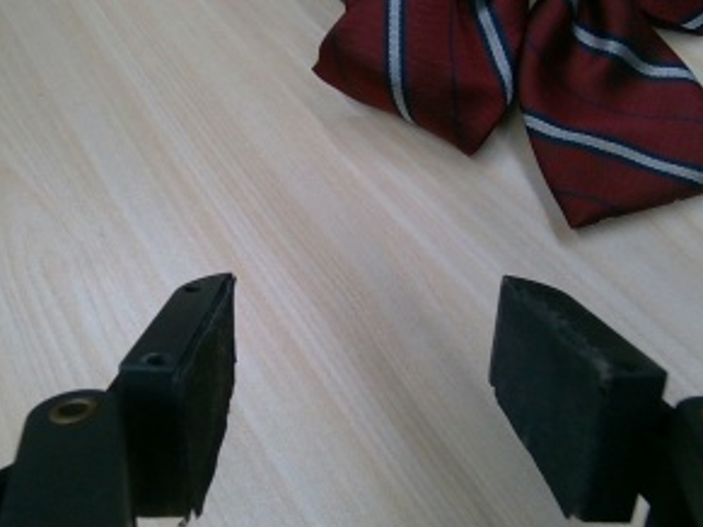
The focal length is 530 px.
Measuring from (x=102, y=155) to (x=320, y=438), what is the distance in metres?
0.146

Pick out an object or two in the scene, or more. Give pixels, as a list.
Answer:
- red striped bow tie (539, 68)

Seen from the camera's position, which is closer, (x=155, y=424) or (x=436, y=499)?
(x=155, y=424)

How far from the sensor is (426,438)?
0.163 meters

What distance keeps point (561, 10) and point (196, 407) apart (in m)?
0.170

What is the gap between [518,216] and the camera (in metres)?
0.181

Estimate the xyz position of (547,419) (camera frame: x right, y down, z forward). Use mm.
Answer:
(31, 25, 85)

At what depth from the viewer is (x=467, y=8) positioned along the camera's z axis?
175 millimetres

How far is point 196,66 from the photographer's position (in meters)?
0.220

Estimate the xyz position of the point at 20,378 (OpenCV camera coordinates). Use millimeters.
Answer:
(-125, 43, 188)

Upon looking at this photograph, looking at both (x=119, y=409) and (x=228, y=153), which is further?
(x=228, y=153)

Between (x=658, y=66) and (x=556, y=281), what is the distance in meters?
0.082

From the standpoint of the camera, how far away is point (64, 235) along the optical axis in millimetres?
204

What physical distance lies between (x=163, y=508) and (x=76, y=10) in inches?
9.90

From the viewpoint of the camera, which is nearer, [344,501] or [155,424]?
[155,424]

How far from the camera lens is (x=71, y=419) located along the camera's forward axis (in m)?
0.064

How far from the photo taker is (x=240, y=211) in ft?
0.645

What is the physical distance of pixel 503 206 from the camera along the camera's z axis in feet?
0.600
